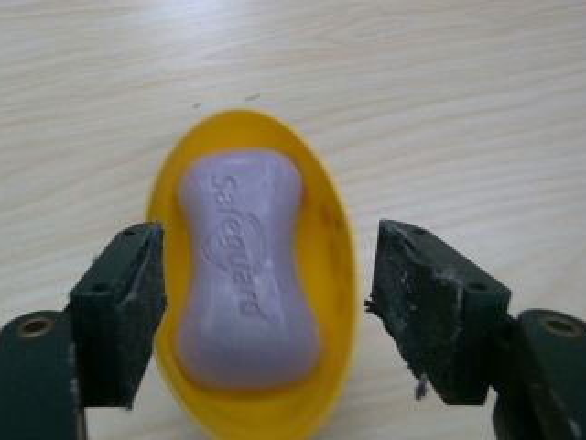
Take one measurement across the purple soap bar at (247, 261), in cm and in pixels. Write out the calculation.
Physical size ≈ 8.7 cm
Endpoints: (247, 149), (247, 385)
Size in the image = 385 - 149 = 236 px
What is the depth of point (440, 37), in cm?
26.0
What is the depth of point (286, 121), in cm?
23.4
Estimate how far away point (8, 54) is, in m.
0.258
